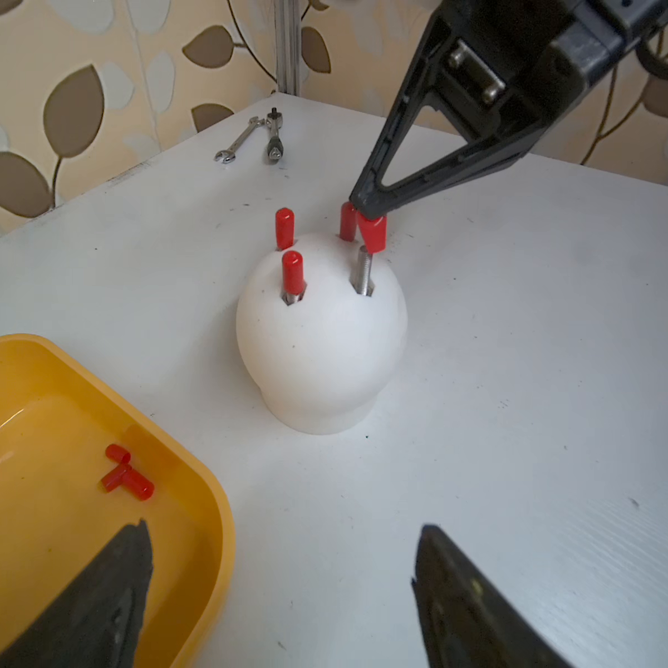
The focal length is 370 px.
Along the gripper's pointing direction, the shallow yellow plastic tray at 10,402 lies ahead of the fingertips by 17.1 centimetres.
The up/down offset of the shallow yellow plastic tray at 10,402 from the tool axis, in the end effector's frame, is 8.6 centimetres down.
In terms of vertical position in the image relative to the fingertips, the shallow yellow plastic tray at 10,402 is further up.
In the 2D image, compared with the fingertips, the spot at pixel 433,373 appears higher.
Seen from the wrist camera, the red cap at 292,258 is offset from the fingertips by 0.5 centimetres to the right.
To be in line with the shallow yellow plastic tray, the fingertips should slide 20.9 centimetres to the left.
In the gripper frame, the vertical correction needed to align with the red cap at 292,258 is 3.1 centimetres up.
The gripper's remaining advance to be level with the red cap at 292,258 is 13.1 centimetres.
